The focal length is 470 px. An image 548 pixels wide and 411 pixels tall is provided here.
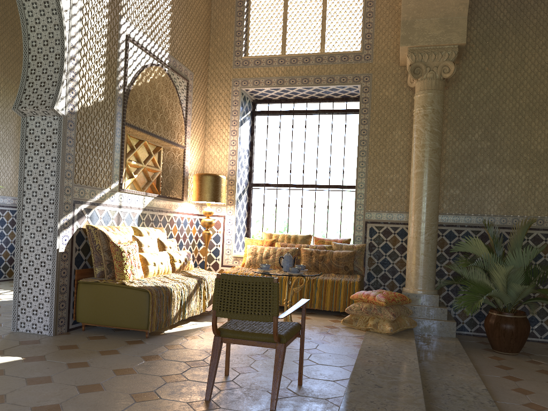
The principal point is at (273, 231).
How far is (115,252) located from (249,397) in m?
3.42

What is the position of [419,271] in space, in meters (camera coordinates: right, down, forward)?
(2.85, 0.78, 9.31)

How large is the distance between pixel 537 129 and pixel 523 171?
0.88 m

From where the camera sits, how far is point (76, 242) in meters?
7.08

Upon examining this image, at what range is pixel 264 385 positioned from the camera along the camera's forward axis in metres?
5.00

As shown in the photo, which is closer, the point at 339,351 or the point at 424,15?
the point at 339,351

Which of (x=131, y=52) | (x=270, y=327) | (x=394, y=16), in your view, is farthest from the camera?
(x=394, y=16)

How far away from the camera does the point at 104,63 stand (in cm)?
753

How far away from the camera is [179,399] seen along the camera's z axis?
447cm

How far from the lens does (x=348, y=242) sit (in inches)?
412

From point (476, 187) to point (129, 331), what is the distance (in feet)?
24.3

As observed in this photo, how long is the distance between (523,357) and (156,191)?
7610 mm

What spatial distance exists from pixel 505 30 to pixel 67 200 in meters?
9.09

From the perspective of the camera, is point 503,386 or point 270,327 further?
point 503,386

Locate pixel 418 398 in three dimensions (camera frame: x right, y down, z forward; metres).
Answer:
(1.47, 1.70, 4.83)

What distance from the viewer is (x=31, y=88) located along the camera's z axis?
671 centimetres

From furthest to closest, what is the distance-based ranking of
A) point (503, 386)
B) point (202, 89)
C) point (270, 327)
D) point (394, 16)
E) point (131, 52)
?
point (202, 89), point (394, 16), point (131, 52), point (503, 386), point (270, 327)

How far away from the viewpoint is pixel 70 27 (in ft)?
22.1

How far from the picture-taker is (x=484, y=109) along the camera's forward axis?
988 centimetres

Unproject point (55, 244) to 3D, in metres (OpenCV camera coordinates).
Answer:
(-3.05, 0.17, 6.63)

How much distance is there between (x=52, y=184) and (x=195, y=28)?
5.73 metres

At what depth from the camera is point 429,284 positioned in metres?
9.30
